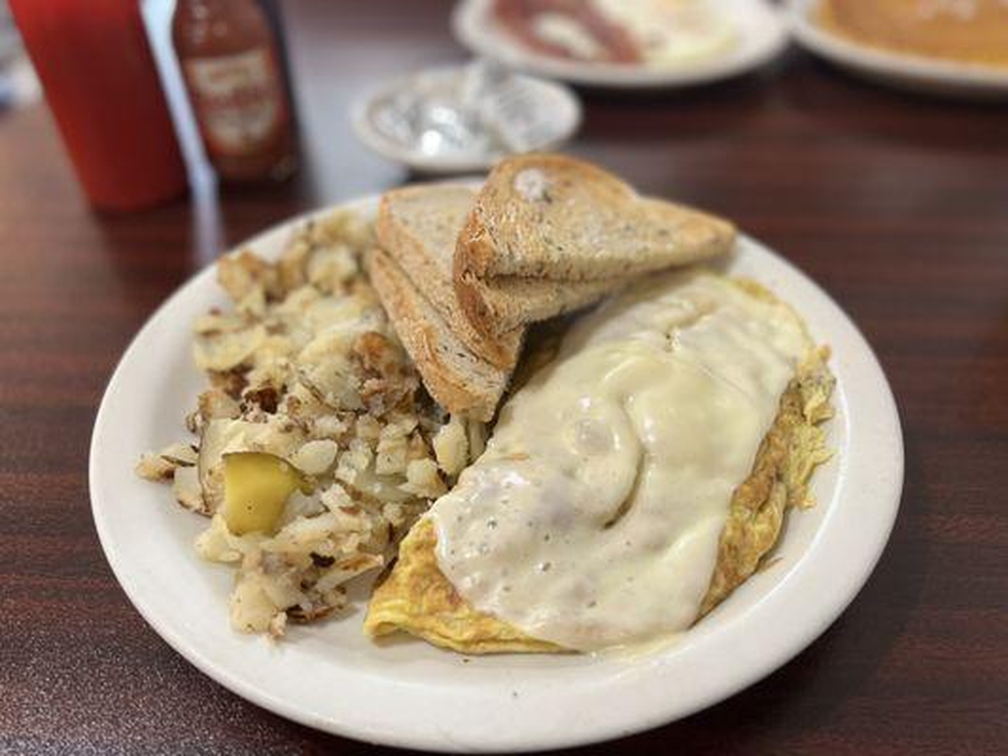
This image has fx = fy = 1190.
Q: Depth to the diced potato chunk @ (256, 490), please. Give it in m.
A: Roughly 0.399 metres
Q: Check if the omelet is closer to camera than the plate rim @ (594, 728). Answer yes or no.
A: No
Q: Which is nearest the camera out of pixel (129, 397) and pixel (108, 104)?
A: Pixel (129, 397)
